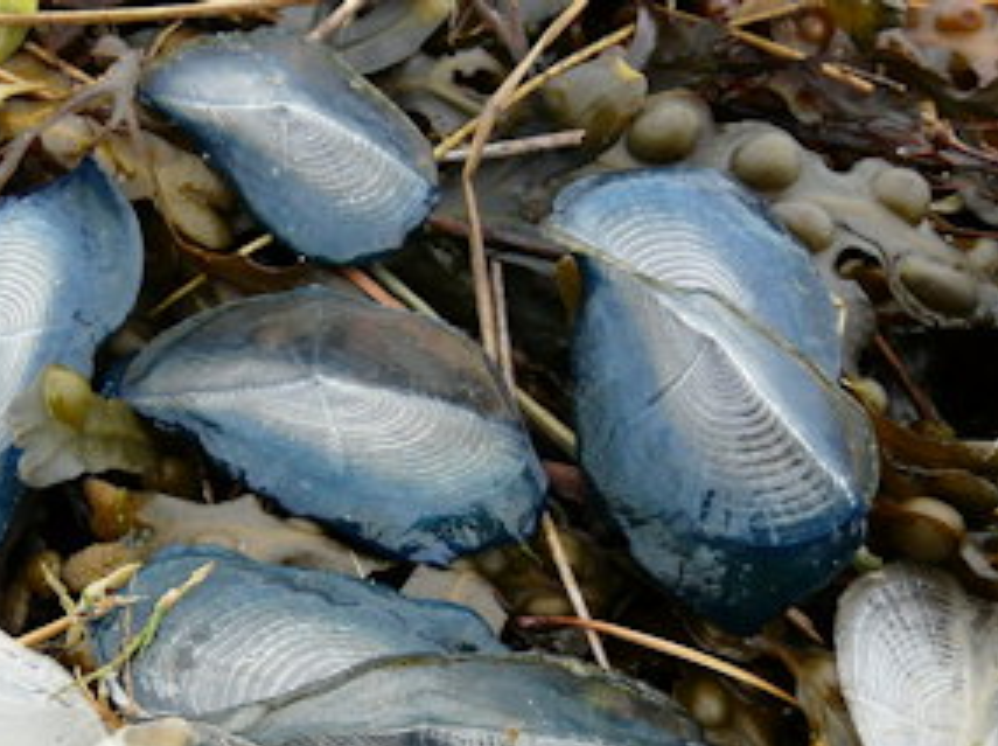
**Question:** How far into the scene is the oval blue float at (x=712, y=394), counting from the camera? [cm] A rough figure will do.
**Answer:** 23

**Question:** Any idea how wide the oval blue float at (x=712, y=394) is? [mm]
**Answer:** 26

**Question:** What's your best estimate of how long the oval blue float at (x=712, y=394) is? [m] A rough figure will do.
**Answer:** 0.04

